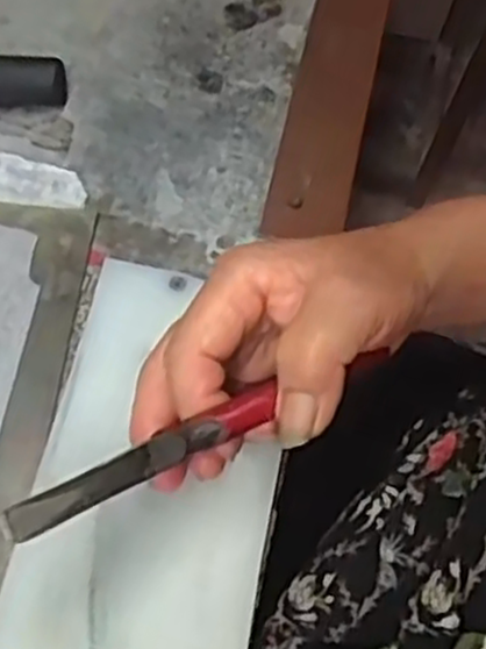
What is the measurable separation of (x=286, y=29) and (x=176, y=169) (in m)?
0.11

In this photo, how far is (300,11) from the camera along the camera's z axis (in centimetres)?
47.6

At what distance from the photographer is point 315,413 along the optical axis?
28.8 centimetres

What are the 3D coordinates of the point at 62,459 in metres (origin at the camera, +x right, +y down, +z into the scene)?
(-0.074, 0.055, 0.360)

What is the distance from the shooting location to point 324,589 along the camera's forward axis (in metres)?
0.42

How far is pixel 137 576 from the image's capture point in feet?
1.12

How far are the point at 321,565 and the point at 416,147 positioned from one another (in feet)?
3.14

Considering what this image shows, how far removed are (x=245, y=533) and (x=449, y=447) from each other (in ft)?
0.42

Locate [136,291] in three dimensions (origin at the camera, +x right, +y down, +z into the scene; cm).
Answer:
(-4.8, -1.6, 39.3)

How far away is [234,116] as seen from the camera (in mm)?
445

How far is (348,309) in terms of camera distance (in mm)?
287

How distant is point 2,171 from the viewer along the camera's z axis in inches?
16.71

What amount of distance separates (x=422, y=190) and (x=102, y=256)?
34.02 inches

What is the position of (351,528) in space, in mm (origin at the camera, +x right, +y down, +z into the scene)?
(51, 97, 430)

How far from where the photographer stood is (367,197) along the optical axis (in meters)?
1.21

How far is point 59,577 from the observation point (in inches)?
13.55
